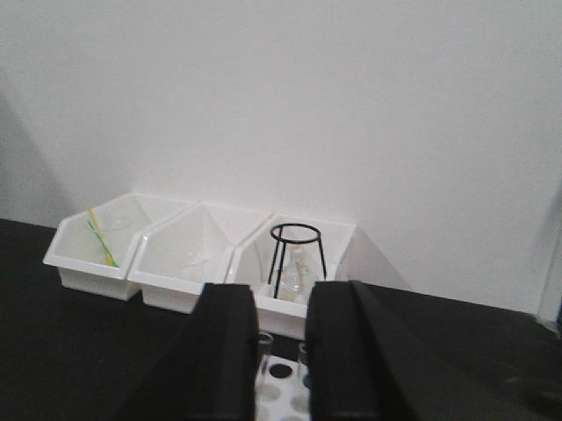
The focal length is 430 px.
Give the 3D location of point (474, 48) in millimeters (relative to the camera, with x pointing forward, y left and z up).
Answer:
(658, -289, 223)

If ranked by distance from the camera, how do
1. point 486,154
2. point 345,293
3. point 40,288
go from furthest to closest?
1. point 40,288
2. point 486,154
3. point 345,293

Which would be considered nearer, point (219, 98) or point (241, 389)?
point (241, 389)

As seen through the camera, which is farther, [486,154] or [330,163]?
[330,163]

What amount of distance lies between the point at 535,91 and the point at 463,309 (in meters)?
0.363

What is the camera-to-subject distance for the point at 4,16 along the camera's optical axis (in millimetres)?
901

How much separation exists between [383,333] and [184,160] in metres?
0.805

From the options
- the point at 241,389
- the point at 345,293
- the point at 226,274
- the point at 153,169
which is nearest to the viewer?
the point at 241,389

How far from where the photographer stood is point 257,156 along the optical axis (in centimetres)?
80.9

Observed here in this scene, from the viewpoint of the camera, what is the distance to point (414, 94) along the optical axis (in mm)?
699

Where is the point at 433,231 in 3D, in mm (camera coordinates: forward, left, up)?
(748, -260, -58)

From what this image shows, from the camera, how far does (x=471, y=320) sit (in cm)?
70.4

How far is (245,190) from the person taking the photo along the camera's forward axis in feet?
2.744

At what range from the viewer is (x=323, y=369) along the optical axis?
84 mm

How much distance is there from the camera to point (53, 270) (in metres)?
0.815

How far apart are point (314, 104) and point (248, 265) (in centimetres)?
29.7

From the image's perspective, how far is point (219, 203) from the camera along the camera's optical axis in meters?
0.862

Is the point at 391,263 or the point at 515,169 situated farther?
the point at 391,263

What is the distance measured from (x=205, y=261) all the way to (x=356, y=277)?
0.290 m

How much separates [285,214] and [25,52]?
63.9cm

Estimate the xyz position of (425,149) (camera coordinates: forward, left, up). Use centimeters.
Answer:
(71.6, -23.6, 7.8)

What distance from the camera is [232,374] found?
0.078m

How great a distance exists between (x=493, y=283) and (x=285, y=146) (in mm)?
427
